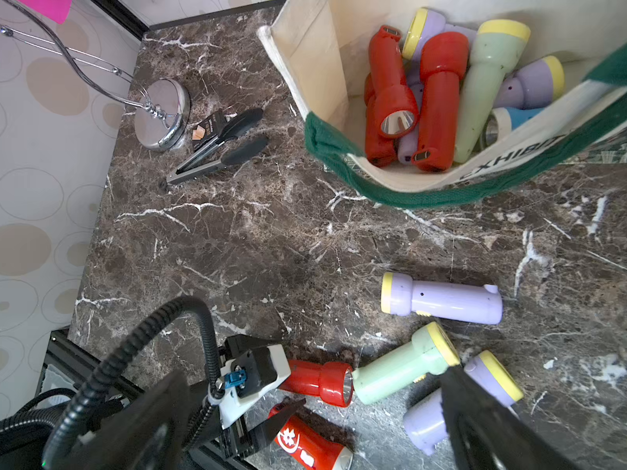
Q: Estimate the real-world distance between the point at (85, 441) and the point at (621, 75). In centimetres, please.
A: 39.3 cm
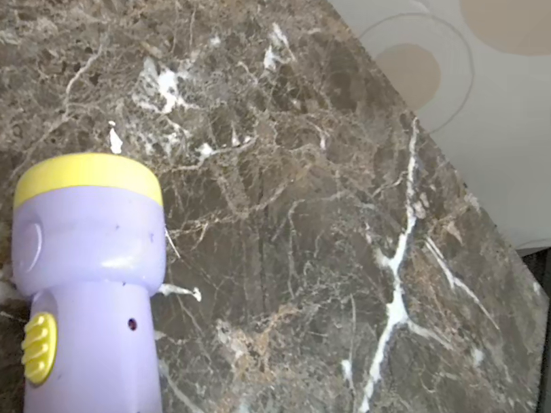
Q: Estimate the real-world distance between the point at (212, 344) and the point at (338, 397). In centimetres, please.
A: 6.7 cm
